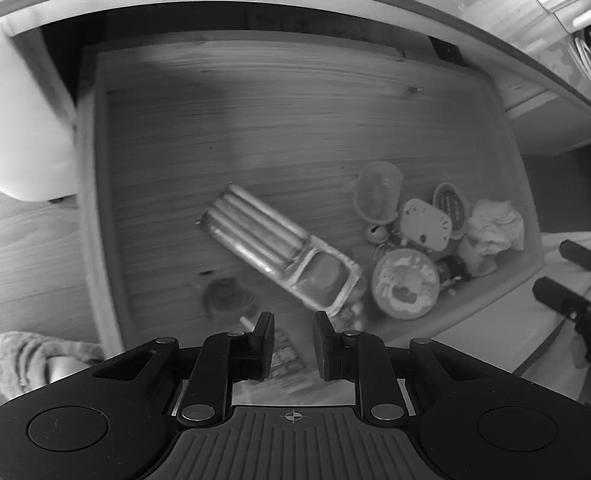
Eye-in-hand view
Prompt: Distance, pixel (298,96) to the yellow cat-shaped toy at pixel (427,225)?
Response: 0.165 metres

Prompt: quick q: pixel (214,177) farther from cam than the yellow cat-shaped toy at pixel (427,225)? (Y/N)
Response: N

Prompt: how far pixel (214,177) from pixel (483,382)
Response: 0.216 metres

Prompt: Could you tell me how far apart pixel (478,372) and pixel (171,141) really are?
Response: 0.235 metres

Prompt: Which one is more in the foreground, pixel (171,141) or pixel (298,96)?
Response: Pixel (171,141)

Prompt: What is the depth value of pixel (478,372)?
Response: 0.072 metres

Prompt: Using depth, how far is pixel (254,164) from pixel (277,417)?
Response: 0.209 metres

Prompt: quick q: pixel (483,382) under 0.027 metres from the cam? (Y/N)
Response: N

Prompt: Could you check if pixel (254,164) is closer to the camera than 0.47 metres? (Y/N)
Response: Y

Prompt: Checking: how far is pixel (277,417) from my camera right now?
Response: 0.059 metres

